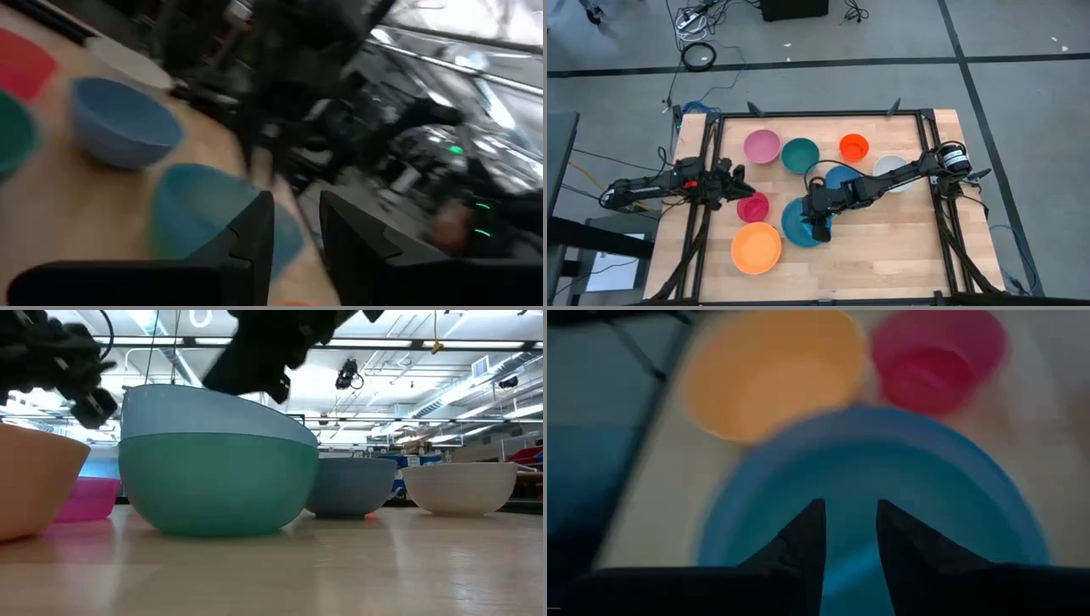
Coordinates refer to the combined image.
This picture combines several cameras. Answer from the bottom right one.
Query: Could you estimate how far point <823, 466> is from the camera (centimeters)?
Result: 17.6 centimeters
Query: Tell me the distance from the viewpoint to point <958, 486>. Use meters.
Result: 0.158 meters
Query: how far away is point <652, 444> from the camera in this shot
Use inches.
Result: 12.5 inches
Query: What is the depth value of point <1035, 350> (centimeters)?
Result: 28.0 centimeters
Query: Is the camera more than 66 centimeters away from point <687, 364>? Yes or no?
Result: no
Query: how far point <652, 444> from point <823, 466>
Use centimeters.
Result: 24.3 centimeters
